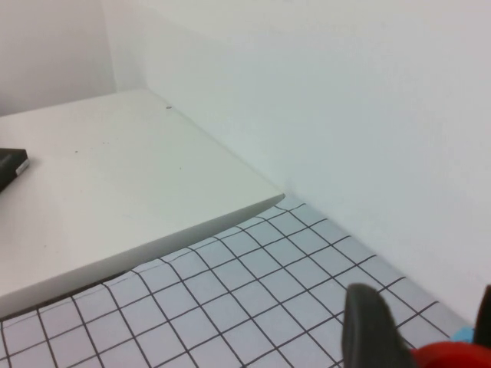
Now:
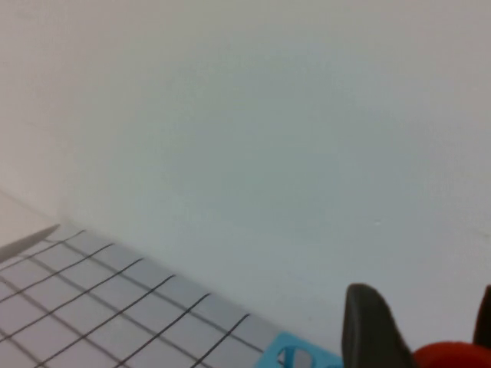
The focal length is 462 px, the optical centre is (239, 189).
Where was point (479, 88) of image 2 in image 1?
out of view
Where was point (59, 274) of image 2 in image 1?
[288, 238]
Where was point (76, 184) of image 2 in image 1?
[304, 169]
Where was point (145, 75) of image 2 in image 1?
[377, 102]
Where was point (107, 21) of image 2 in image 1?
[352, 56]
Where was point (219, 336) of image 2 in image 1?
[410, 313]
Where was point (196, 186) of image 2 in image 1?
[406, 193]
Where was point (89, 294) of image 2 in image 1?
[310, 257]
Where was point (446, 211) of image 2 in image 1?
out of view
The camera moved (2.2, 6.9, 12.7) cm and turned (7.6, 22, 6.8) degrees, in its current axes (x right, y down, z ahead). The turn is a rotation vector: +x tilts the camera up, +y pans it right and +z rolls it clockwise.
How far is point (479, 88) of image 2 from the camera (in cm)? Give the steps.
Same point in image 1: out of view, so can't triangulate
Depth ≈ 26.6 cm
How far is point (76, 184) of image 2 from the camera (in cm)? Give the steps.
Same point in image 1: (304, 169)
Lens distortion: small
With the camera's turn undone = (304, 169) rotated by (-7.6, -22, -6.8) degrees = (125, 234)
Shift in y = 234 - 184 = 50 px
Pixels from centre = 234 - 189 = 45 px
Depth = (focal length · move down - pixels from centre · move ahead) / shift = (462 · 6.9 - 45 · 12.7) / 50 = (3187.8 - 571.5) / 50 = 2616.3 / 50 = 52.3 cm
